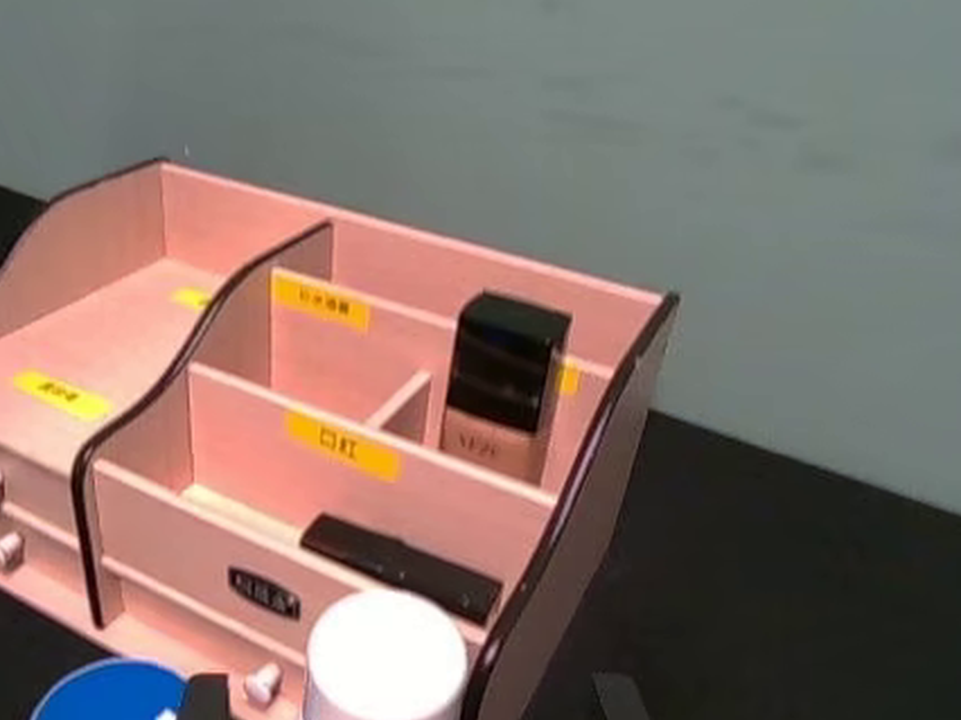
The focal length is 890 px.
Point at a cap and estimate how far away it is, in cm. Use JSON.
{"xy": [386, 653], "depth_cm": 19.3}
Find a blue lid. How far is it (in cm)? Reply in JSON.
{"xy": [111, 712], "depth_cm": 28.1}
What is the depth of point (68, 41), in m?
0.697
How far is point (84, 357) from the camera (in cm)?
40.5
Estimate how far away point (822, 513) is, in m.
0.474
